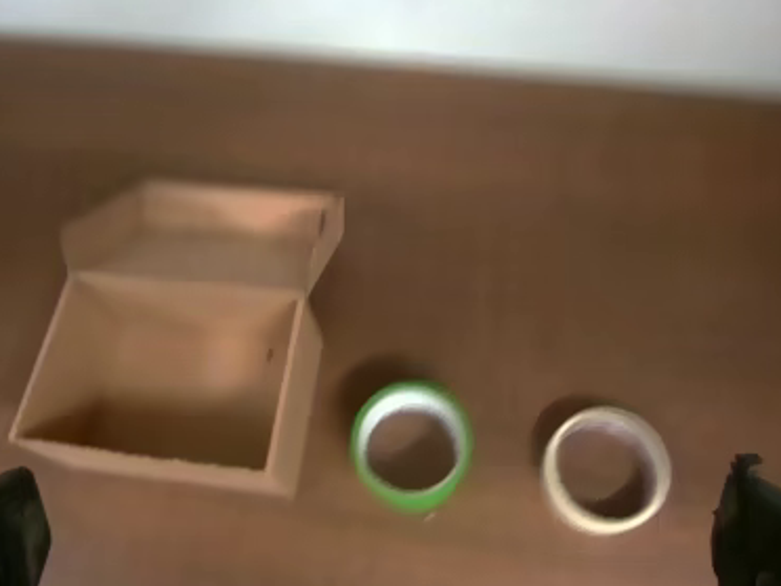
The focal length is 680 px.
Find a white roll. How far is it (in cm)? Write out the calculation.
Pixel: (609, 421)
Endpoints: (606, 408), (606, 534)
Apparent size = 534 - 408 = 126 px
Actual size ~ 9.5 cm
Distance from the camera = focal length * actual size / apparent size = 680 * 9.5 / 126 = 51.3 cm
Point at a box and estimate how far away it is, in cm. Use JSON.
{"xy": [175, 370], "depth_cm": 60.0}
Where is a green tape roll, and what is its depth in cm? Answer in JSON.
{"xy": [414, 395], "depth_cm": 54.3}
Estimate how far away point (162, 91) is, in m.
0.753
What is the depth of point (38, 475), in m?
0.567
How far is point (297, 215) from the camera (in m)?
0.639
